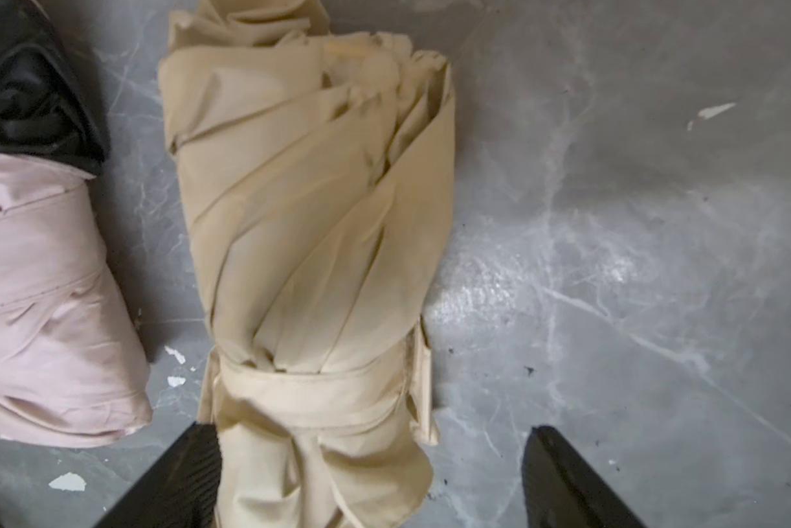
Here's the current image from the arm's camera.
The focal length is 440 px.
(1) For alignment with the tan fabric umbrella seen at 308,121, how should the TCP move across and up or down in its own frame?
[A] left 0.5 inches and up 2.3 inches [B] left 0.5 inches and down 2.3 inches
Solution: A
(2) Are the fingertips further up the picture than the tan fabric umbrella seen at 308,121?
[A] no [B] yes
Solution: A
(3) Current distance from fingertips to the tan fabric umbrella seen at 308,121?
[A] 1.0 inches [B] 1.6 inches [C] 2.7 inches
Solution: C
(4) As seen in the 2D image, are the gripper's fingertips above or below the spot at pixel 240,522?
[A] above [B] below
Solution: A
